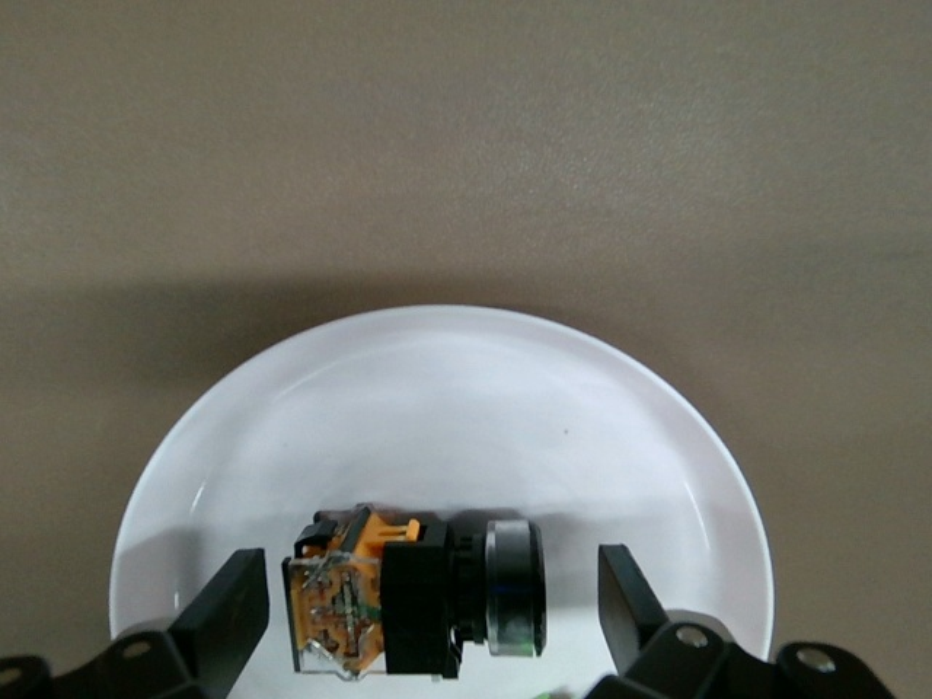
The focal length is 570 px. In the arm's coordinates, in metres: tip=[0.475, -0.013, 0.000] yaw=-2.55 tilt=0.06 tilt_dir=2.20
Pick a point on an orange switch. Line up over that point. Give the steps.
Orange switch: pixel (415, 594)
Going straight down, the gripper lands at: (432, 556)
Gap right in the picture ≈ -0.003 m
Gap up in the picture ≈ 0.003 m
Picture right, in the arm's axes = (cos(yaw), sin(yaw)) = (cos(-2.55), sin(-2.55)) = (-0.830, -0.558)
Picture up, in the arm's axes = (-sin(yaw), cos(yaw)) = (0.558, -0.830)
Move = gap right × picture right + gap up × picture up = -0.003 × (-0.830, -0.558) + 0.003 × (0.558, -0.830) = (0.004, -0.001) m
Goal = tip + move = (0.475, -0.013) + (0.004, -0.001) = (0.479, -0.014) m
Distance to move = √(0.004² + (-0.001)²) = 0.004 m
Lined up before the move (within 0.02 m)? 0.004 < 0.02, so yes
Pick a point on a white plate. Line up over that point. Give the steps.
White plate: pixel (437, 436)
Going straight down, the gripper lands at: (432, 556)
Gap right in the picture ≈ 0.003 m
Gap up in the picture ≈ 0.034 m
Picture right, in the arm's axes = (cos(yaw), sin(yaw)) = (cos(-2.55), sin(-2.55)) = (-0.830, -0.558)
Picture up, in the arm's axes = (-sin(yaw), cos(yaw)) = (0.558, -0.830)
Move = gap right × picture right + gap up × picture up = 0.003 × (-0.830, -0.558) + 0.034 × (0.558, -0.830) = (0.016, -0.030) m
Goal = tip + move = (0.475, -0.013) + (0.016, -0.030) = (0.491, -0.043) m
Distance to move = √(0.016² + (-0.030)²) = 0.034 m
Lined up before the move (within 0.02 m)? 0.034 ≥ 0.02, so no
